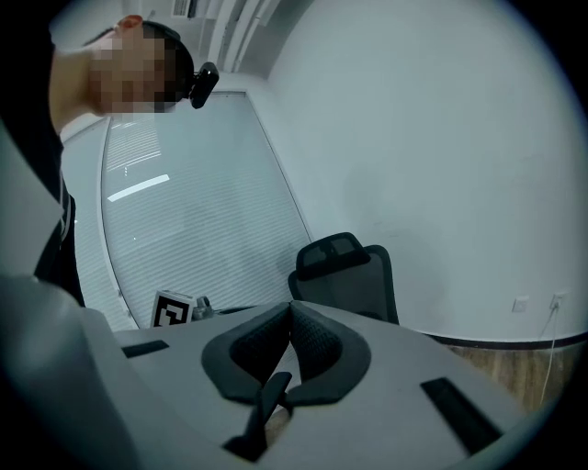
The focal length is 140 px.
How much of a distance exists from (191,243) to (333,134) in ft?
3.327

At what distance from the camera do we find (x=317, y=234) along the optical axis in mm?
910

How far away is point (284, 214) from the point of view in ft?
2.766

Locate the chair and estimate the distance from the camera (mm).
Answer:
(347, 275), 625 mm

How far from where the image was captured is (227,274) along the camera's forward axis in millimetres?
631

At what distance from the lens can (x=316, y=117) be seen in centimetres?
78.5

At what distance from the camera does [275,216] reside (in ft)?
2.665

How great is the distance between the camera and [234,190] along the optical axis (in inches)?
28.28

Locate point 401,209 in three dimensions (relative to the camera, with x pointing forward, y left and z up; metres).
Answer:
(0.614, -0.562, 0.118)

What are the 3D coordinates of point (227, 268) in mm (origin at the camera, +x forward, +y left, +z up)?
(637, 325, -179)

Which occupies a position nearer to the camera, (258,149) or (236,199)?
(236,199)

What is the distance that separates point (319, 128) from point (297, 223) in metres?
0.668

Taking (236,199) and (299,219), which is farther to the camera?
(299,219)

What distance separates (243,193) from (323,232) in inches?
22.57

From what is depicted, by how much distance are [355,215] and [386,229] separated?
210 millimetres

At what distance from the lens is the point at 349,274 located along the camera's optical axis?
62.4 cm

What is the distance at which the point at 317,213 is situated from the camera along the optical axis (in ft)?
3.078

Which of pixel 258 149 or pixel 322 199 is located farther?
pixel 322 199
